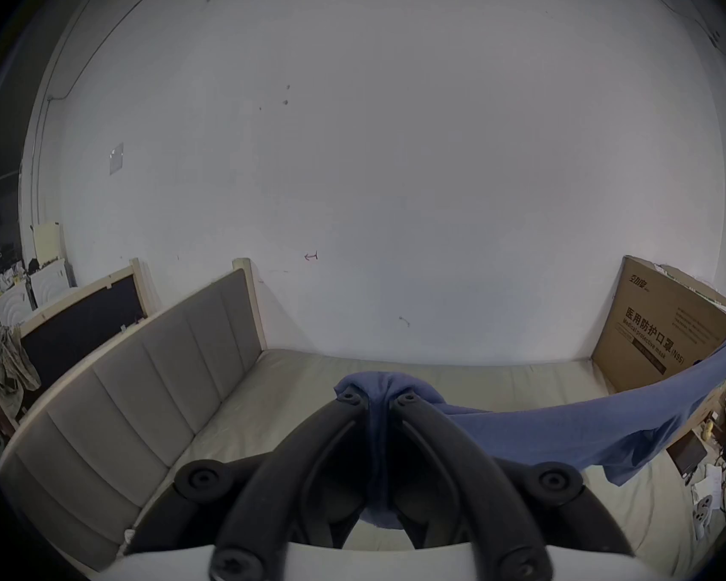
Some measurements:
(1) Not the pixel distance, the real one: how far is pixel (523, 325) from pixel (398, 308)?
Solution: about 487 mm
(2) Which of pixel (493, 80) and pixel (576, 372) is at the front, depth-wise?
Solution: pixel (493, 80)
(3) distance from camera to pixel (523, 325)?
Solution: about 779 mm
